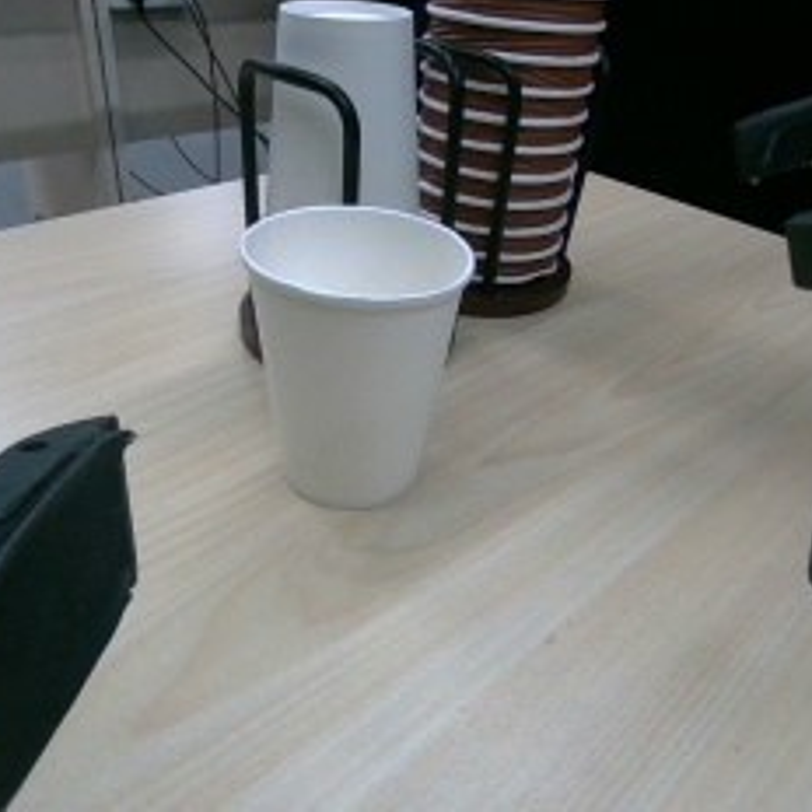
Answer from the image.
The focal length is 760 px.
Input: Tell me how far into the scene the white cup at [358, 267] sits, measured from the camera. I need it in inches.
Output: 11.0 inches
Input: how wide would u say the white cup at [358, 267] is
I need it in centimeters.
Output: 5.9 centimeters
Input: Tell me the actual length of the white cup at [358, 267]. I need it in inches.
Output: 4.2 inches
